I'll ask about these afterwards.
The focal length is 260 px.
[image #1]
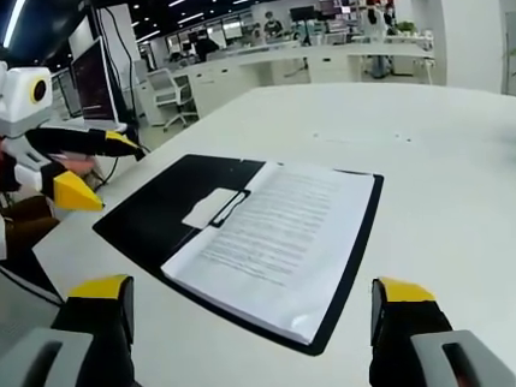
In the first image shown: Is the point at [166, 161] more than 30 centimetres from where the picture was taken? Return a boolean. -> True
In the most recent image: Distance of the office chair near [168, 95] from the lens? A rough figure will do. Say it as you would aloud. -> Three hundred ten centimetres.
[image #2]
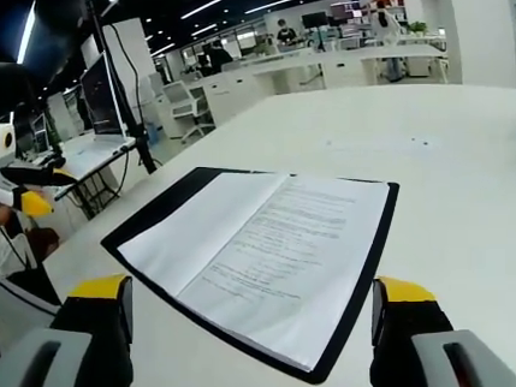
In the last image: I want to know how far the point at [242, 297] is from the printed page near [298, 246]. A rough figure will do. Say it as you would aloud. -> Ten centimetres.
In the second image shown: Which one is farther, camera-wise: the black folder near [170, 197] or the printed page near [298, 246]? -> The black folder.
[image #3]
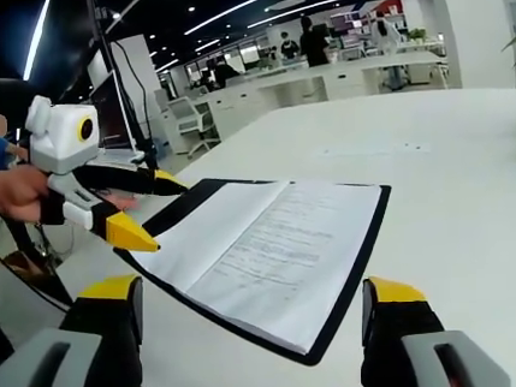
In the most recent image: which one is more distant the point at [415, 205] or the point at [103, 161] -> The point at [415, 205].
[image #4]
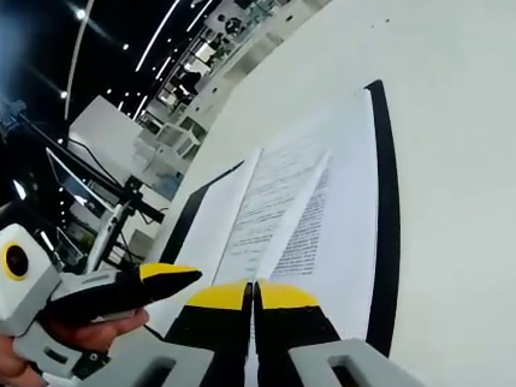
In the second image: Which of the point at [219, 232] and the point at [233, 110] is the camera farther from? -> The point at [233, 110].
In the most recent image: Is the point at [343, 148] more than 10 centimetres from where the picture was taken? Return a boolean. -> True
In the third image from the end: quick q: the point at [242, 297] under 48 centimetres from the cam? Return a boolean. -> True
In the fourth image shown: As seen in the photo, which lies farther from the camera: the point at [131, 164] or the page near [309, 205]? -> The point at [131, 164].
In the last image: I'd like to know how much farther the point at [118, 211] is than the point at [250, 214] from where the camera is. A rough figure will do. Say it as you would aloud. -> Twenty-six centimetres.
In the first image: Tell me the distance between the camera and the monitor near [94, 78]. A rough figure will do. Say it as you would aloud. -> Fifty-three centimetres.
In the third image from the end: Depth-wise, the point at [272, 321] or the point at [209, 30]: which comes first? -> The point at [272, 321].
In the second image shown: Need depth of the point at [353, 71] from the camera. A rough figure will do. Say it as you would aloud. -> Two hundred three centimetres.
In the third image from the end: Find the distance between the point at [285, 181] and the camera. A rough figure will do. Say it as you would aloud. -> Forty-six centimetres.
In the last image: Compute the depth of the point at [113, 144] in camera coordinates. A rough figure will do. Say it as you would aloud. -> Four hundred two centimetres.
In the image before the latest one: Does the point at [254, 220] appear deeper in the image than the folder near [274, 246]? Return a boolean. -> True
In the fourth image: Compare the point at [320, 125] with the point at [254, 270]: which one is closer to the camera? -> The point at [254, 270].
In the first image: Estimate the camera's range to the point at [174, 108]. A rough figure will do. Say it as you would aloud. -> Three hundred thirty-three centimetres.
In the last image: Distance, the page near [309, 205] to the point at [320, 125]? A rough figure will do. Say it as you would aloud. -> Twelve centimetres.
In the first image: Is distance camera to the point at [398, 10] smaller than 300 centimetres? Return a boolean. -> False
